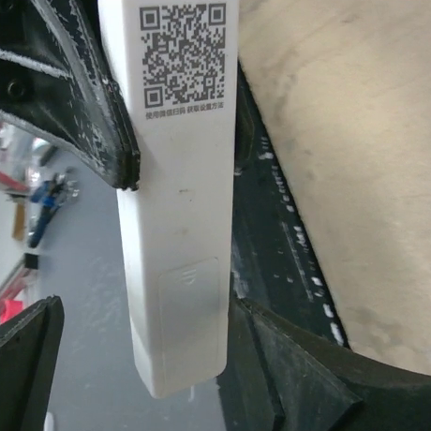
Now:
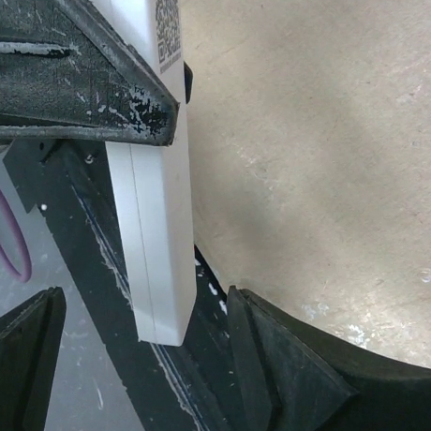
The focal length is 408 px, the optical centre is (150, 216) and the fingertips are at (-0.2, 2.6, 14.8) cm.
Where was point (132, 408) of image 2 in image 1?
[220, 407]
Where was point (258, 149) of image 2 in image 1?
[407, 183]
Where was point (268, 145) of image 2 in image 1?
[419, 181]
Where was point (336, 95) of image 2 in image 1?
out of view
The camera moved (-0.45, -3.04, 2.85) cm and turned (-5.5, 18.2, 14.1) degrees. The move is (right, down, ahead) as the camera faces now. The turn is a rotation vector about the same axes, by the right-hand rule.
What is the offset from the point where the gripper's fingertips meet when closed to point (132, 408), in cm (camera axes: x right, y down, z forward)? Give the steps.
Match in image 1: (220, 407)
Lens distortion: small
Corrected for the turn = (220, 407) rotated by (5.5, -18.2, -14.1) degrees = (128, 352)
Disparity in y = 352 − 408 = -56 px
Pixels from centre = 352 − 216 = 136 px
Depth = (focal length × move down − pixels from centre × move ahead) / disparity = (408 × (-3.04) − 136 × 2.85) / (-56) = (-1240.32 − 387.6) / (-56) = -1627.92 / (-56) = 29.1 cm
Right of the camera = (x − centre x) × depth / focal length = (132 − 150) × 29.1 / 408 = -1.3 cm
Down from the camera = (y − centre y) × depth / focal length = (408 − 216) × 29.1 / 408 = 13.7 cm
Offset = (right, down, depth) − fingertips = (-1.3, 13.7, 29.1) − (-0.2, 2.6, 14.8) = (-1.1, 11.1, 14.3) cm
If I closed now, would that point be between the fingertips? no
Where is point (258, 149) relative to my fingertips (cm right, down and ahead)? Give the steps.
Match in image 1: (407, 183)
Lens distortion: small
Corrected for the turn = (407, 183) rotated by (5.5, -18.2, -14.1) degrees = (238, 109)
Disparity in y = 109 − 149 = -40 px
Pixels from centre = 109 − 216 = -107 px
Depth = (focal length × move down − pixels from centre × move ahead) / disparity = (408 × (-3.04) − (-107) × 2.85) / (-40) = (-1240.32 − (-304.95)) / (-40) = -935.37 / (-40) = 23.4 cm
Right of the camera = (x − centre x) × depth / focal length = (258 − 150) × 23.4 / 408 = 6.2 cm
Down from the camera = (y − centre y) × depth / focal length = (149 − 216) × 23.4 / 408 = -3.8 cm
Offset = (right, down, depth) − fingertips = (6.2, -3.8, 23.4) − (-0.2, 2.6, 14.8) = (6.4, -6.4, 8.6) cm
If I closed now, would that point be between the fingertips? no
